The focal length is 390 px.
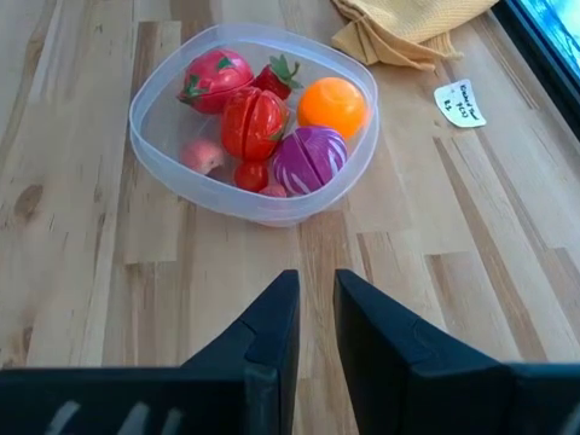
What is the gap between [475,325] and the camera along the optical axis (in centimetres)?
26.8

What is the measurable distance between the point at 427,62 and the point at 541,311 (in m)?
0.257

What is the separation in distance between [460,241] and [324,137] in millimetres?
133

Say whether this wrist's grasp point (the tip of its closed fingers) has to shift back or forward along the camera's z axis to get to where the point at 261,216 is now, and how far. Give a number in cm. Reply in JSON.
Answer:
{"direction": "forward", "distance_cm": 17.4}

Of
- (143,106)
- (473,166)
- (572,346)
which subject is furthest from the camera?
(473,166)

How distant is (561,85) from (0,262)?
0.516 metres

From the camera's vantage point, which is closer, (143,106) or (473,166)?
(143,106)

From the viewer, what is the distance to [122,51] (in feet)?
1.273

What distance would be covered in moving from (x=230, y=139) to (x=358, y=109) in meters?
0.104

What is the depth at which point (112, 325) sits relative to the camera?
0.247 m

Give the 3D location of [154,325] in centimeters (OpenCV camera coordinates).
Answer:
(-8.7, 7.0, 24.9)

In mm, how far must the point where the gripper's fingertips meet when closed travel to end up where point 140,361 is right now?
177

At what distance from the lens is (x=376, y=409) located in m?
0.072

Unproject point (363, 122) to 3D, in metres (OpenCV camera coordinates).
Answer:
(0.059, -0.076, 0.317)

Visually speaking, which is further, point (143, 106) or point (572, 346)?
point (143, 106)

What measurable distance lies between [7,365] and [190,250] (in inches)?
5.03

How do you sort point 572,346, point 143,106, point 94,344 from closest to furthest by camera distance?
point 94,344, point 572,346, point 143,106

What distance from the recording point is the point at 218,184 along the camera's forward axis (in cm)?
27.4

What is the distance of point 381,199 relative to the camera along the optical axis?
317mm

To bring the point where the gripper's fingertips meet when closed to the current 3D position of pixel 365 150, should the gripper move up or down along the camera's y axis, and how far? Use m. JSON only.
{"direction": "up", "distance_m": 0.073}

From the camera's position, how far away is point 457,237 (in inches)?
11.99

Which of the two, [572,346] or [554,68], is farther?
[554,68]

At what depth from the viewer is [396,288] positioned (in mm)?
278

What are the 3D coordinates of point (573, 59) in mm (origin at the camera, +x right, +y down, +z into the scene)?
(295, -164, 410)

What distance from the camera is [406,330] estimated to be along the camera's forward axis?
0.230ft

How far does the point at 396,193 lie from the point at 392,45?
167 millimetres

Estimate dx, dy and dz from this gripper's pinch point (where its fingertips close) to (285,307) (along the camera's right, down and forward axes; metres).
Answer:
(-0.010, -0.001, -0.029)
